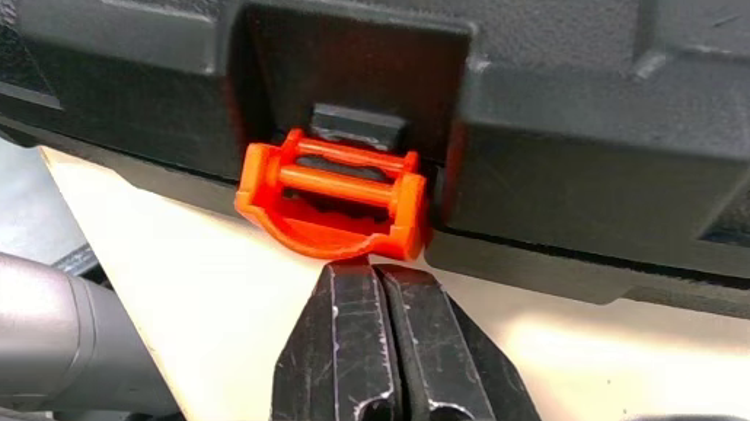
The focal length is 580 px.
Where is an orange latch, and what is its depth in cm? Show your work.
Location: (335, 198)
Edge pixels: (323, 258), (346, 144)
Span in the image = sqrt((346 - 323)^2 + (258 - 144)^2) = 116 px
Physical span ≈ 1.8 cm
Depth = focal length * physical span / span in the image = 580 * 1.8 / 116 = 9.0 cm
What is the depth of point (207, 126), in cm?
9.6
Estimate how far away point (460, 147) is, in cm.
7.6
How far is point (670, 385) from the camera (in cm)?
11.3
